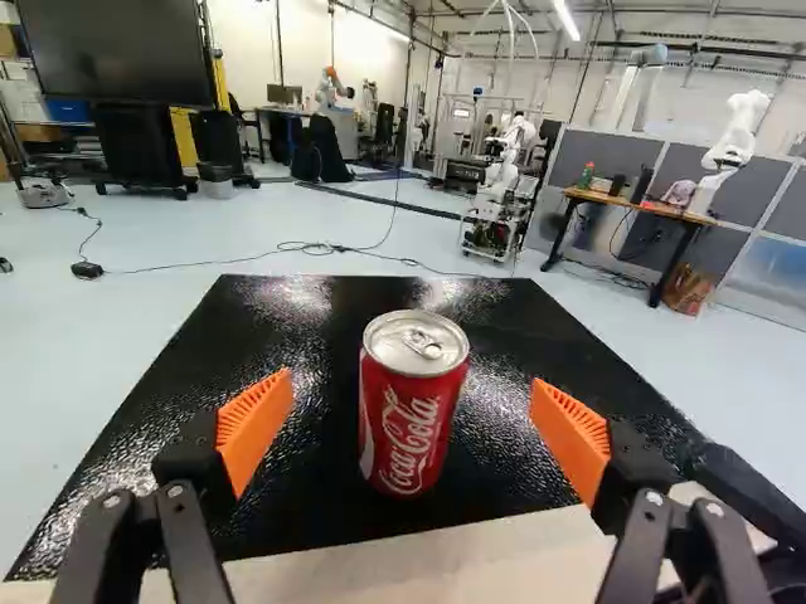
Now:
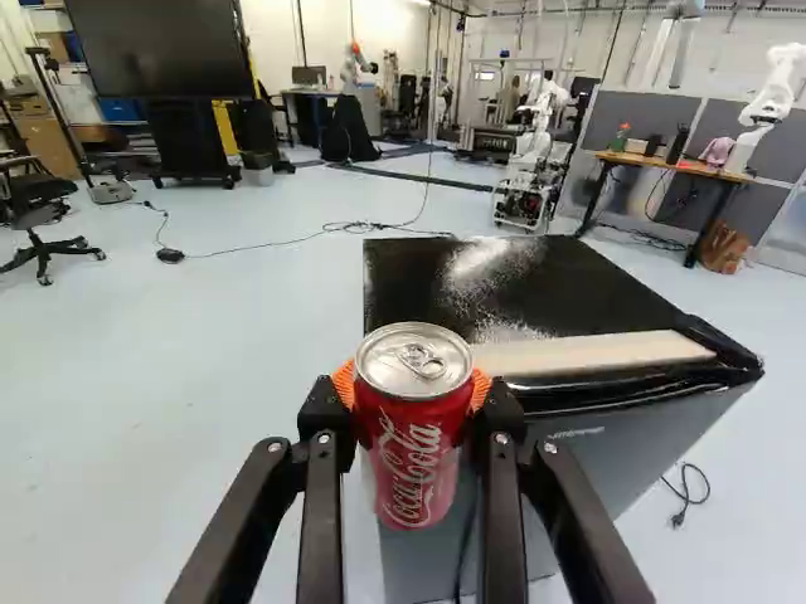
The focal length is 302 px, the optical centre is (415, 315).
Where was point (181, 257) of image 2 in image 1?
[100, 272]
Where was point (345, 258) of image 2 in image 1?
[295, 282]
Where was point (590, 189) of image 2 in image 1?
[556, 224]
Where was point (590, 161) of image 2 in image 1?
[556, 197]
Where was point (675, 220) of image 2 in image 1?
[639, 259]
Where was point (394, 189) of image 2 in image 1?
[363, 212]
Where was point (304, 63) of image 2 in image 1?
[280, 82]
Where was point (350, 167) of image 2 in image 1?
[319, 187]
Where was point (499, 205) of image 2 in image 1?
[467, 234]
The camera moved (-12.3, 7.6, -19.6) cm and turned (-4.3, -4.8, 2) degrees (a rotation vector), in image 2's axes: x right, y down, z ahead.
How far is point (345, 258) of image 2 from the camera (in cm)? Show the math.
In image 1: (295, 282)
Lens distortion: small
With the camera's turn undone = (295, 282) rotated by (4.3, 4.8, -2) degrees = (321, 264)
Parallax in x = 321 - 345 = -24 px
Pixels from centre = 321 - 415 = -94 px
Depth = (focal length × move right - pixels from centre × move ahead) / parallax = (302 × (-12.3) - (-94) × (-19.6)) / (-24) = (-3714.6 - 1842.4) / (-24) = -5557 / (-24) = 231.5 cm
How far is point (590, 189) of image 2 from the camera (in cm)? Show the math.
In image 1: (556, 224)
Lens distortion: small
With the camera's turn undone = (556, 224) rotated by (4.3, 4.8, -2) degrees = (589, 188)
Parallax in x = 589 - 590 = -1 px, too small to triangulate
Depth ≈ 309.0 cm
